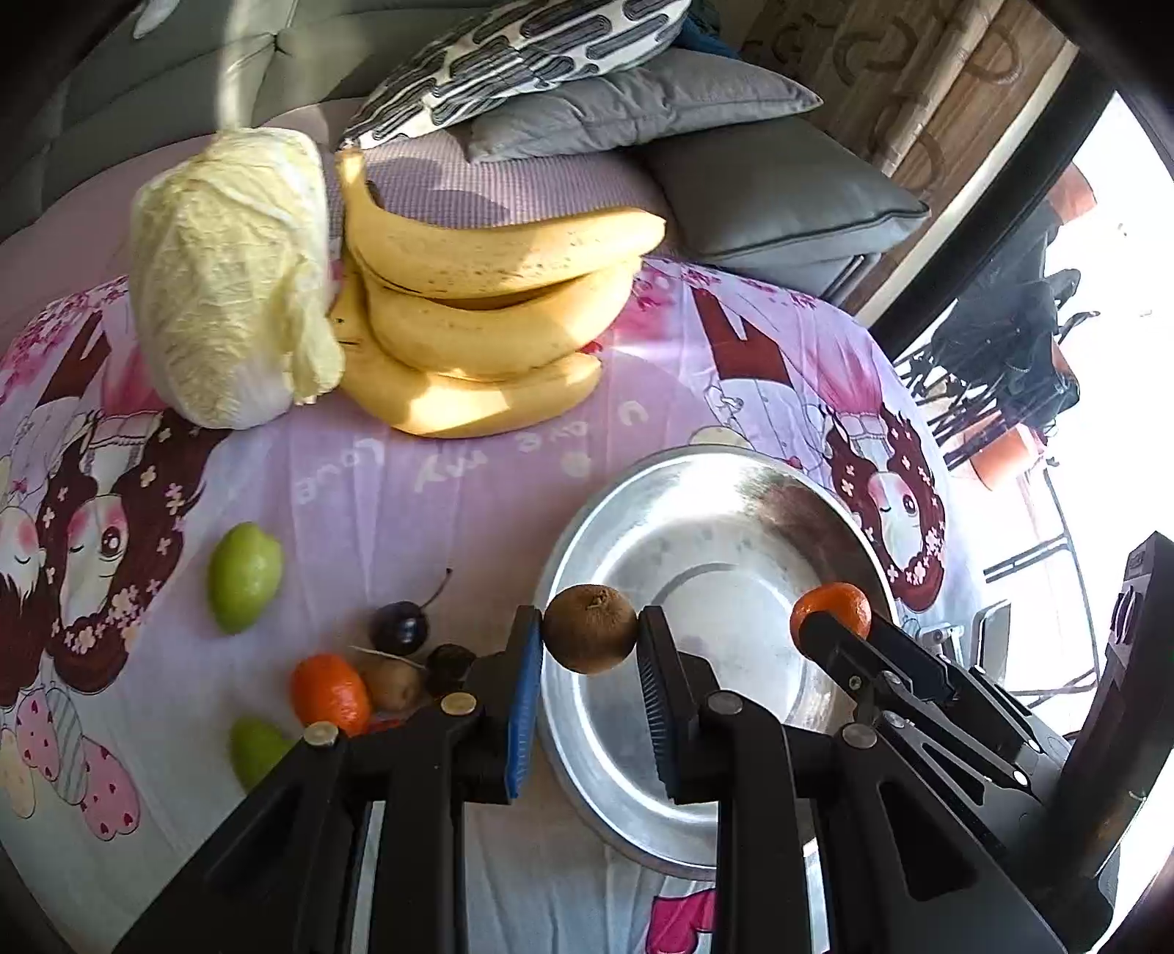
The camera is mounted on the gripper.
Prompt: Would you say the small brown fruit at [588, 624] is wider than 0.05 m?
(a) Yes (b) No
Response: b

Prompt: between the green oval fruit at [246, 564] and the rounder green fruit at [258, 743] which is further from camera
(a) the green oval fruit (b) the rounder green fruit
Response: a

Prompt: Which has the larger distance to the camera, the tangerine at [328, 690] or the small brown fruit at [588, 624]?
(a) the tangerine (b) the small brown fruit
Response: a

